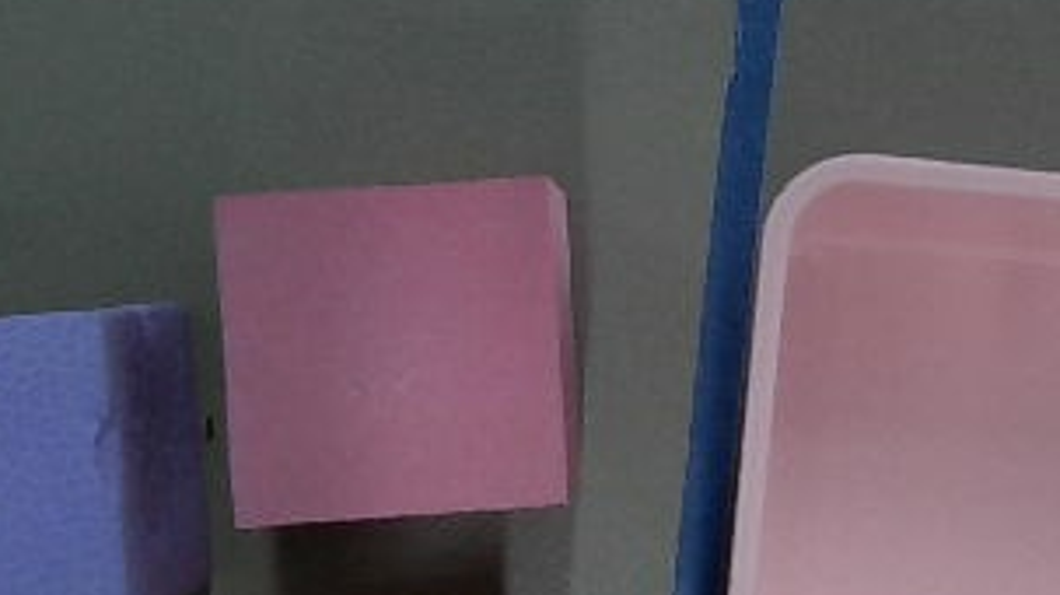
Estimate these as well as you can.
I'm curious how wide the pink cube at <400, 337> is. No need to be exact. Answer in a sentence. Width-wise, the pink cube at <400, 337> comes in at 0.06 m.
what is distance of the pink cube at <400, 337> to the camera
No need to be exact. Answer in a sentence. The camera is separated from the pink cube at <400, 337> by 0.29 m.
